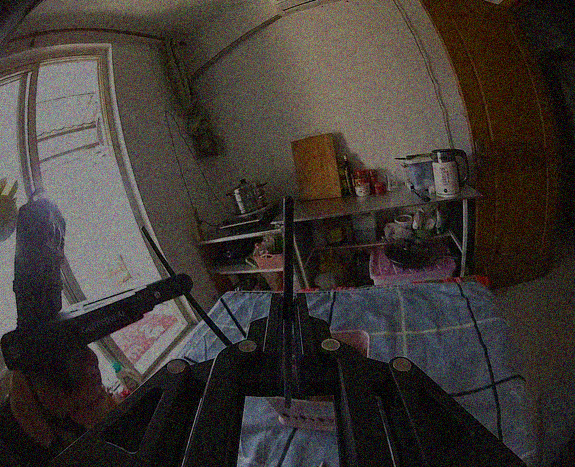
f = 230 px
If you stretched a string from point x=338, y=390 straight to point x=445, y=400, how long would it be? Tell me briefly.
3.7 cm or so.
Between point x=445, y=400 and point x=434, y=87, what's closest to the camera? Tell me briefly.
Point x=445, y=400 is nearer.
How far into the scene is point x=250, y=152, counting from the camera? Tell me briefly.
Estimated at 169.8 cm.
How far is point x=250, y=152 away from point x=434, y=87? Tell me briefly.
Somewhere around 145.3 cm.
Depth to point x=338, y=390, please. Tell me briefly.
About 6.3 cm.
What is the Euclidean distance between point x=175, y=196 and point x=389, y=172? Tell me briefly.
~146.5 cm
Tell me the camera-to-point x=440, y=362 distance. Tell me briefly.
28.6 cm or so.
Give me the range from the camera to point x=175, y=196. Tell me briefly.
145.5 cm.
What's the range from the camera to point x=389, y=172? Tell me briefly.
Somewhere near 138.8 cm.
